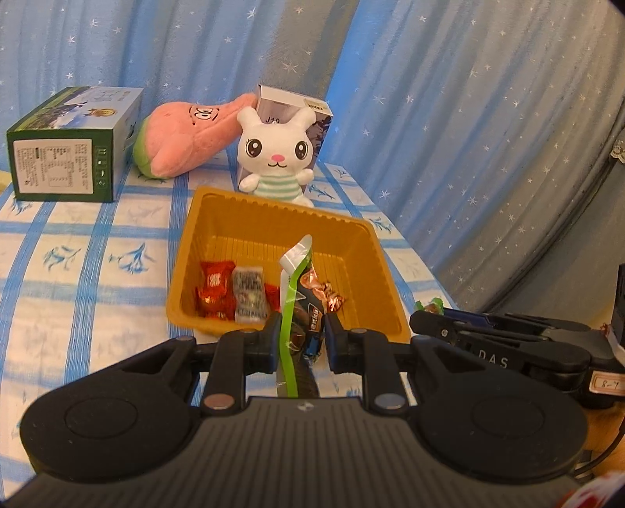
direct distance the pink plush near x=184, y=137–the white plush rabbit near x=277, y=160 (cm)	16.4
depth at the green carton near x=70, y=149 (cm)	30.2
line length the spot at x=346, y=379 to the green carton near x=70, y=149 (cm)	49.0
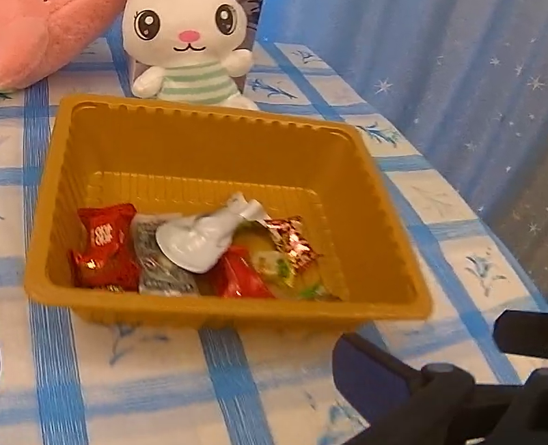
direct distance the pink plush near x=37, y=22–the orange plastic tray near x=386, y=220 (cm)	38.1
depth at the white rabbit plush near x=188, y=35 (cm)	44.6
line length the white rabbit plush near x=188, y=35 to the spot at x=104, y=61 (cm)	20.8
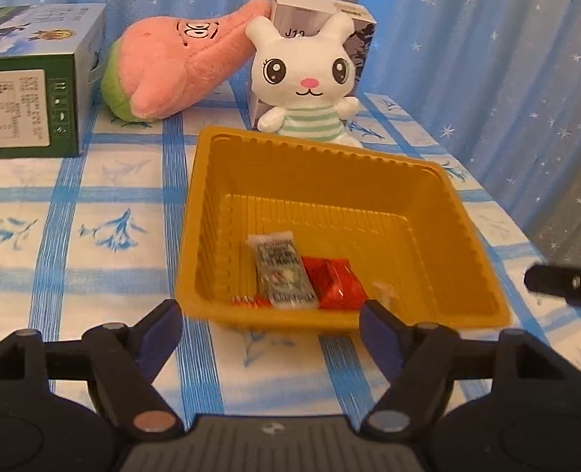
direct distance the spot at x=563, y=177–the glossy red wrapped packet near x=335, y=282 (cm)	97.4
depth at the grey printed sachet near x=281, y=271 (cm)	33.2
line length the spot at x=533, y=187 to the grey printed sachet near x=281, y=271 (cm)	92.1
